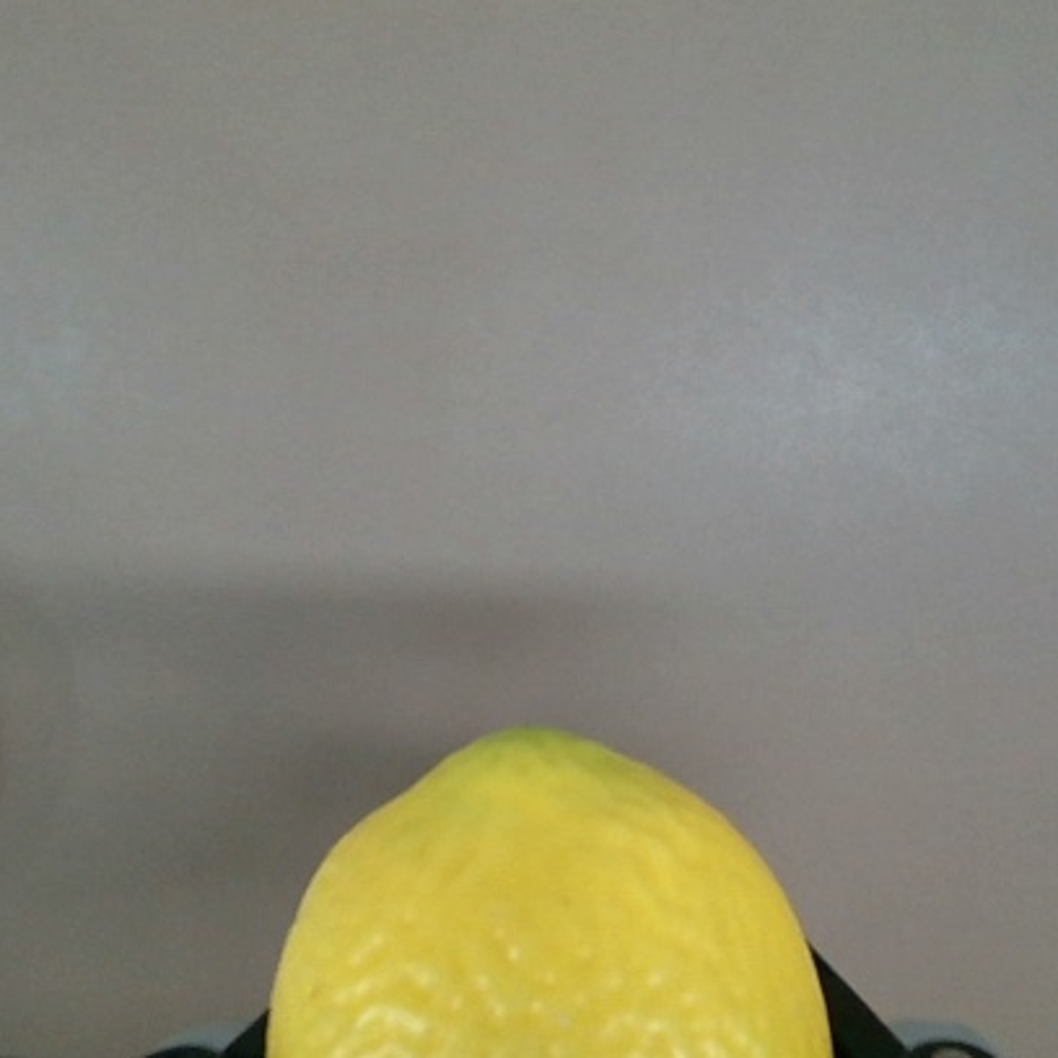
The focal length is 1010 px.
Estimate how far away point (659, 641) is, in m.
0.43
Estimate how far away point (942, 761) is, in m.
0.43
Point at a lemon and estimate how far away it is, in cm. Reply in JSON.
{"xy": [548, 991], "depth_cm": 10.7}
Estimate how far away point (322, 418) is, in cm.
42.2
